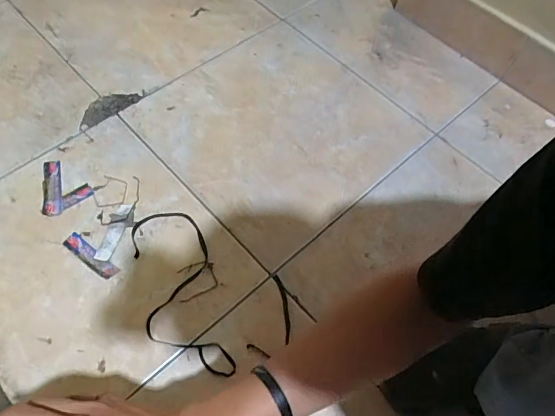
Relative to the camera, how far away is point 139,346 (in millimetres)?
563

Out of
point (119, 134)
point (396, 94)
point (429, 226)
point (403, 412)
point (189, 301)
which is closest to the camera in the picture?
point (403, 412)

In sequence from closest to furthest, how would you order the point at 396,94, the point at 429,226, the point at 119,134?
the point at 429,226 < the point at 119,134 < the point at 396,94

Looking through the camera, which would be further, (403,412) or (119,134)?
(119,134)

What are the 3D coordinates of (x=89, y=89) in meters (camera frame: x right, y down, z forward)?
(-0.336, -0.212, 0.771)

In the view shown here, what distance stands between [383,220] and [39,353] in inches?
20.17

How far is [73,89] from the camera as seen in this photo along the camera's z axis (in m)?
0.767

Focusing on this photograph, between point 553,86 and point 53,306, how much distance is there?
91.8 centimetres

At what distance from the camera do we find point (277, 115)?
0.771 metres

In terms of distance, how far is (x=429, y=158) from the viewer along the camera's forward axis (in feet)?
2.437

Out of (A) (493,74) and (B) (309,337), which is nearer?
(B) (309,337)

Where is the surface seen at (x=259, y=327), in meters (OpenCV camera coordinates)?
(-0.024, 0.160, 0.578)

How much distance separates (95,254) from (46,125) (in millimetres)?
269

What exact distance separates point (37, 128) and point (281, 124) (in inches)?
16.31

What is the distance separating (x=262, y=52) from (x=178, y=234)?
412 mm

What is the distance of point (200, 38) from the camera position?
874mm

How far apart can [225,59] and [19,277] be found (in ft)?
1.718

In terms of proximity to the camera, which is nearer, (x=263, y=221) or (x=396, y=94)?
(x=263, y=221)

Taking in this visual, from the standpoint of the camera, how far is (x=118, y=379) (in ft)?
1.785

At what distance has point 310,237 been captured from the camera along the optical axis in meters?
0.653

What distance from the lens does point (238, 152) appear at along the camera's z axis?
72.3 cm

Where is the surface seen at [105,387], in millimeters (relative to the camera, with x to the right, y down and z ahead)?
(-215, 223, 537)

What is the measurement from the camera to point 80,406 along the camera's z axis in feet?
1.068
